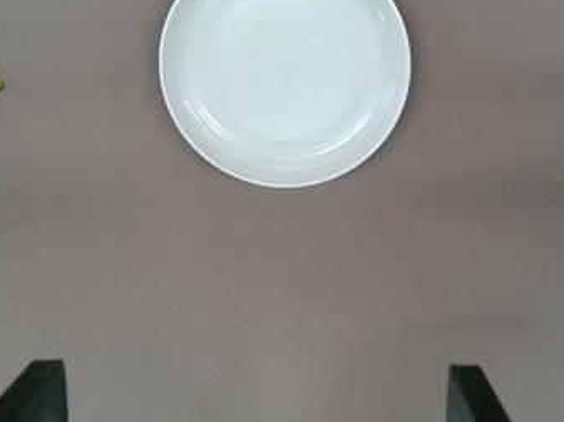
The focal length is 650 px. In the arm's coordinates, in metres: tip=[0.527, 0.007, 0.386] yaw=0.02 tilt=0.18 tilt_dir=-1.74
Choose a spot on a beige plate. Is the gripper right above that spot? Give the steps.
Beige plate: pixel (287, 62)
Spot straight below the gripper: (302, 82)
Offset right in the picture ≈ -0.012 m
Offset up in the picture ≈ 0.016 m
Picture right, in the arm's axes = (cos(yaw), sin(yaw)) = (cos(0.02), sin(0.02)) = (1.000, 0.020)
Picture up, in the arm's axes = (-sin(yaw), cos(yaw)) = (-0.020, 1.000)
Move = offset right × picture right + offset up × picture up = -0.012 × (1.000, 0.020) + 0.016 × (-0.020, 1.000) = (-0.012, 0.016) m
Target = tip + move = (0.527, 0.007) + (-0.012, 0.016) = (0.515, 0.023) m
Length of the move = √((-0.012)² + 0.016²) = 0.02000 m
Lined up (within 0.02 m)? 0.02000 ≥ 0.02, so no
